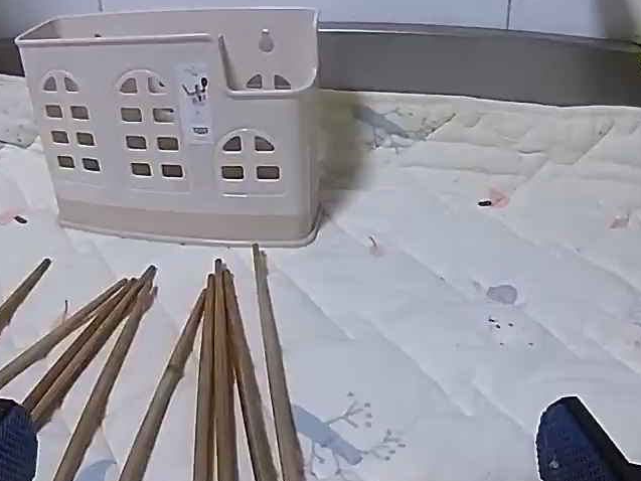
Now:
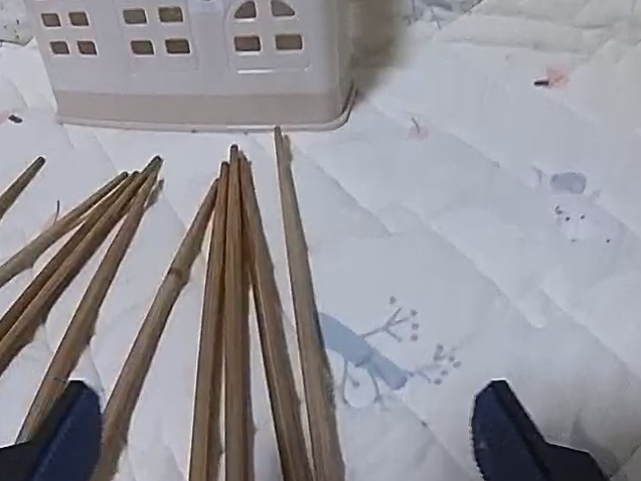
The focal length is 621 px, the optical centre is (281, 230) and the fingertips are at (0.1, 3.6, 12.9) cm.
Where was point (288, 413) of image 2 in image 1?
out of view
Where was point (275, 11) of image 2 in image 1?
[257, 146]
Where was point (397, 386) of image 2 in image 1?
[354, 462]
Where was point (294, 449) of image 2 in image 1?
out of view
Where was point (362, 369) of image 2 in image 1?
[326, 449]
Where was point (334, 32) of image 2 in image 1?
[307, 162]
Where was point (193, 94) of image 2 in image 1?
[184, 211]
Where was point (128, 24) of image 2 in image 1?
[129, 148]
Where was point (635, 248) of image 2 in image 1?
[555, 349]
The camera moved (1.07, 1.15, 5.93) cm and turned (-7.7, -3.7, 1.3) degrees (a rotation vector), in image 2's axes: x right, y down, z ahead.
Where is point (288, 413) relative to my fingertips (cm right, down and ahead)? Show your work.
In image 1: out of view, so can't triangulate
Depth: about 20.6 cm
Right of the camera: about 0.3 cm
Down from the camera: about 6.3 cm
Offset = (right, down, depth) - fingertips = (0.3, 6.3, 20.6) - (0.1, 3.6, 12.9) = (0.2, 2.7, 7.7) cm
Between the fingers? no
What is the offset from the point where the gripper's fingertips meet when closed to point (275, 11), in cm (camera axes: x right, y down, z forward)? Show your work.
In image 1: (257, 146)
Lens distortion: too large to triangulate
Depth: about 30.4 cm
Right of the camera: about -0.3 cm
Down from the camera: about -11.2 cm
Offset = (right, down, depth) - fingertips = (-0.3, -11.2, 30.4) - (0.1, 3.6, 12.9) = (-0.4, -14.8, 17.5) cm
Between the fingers? no
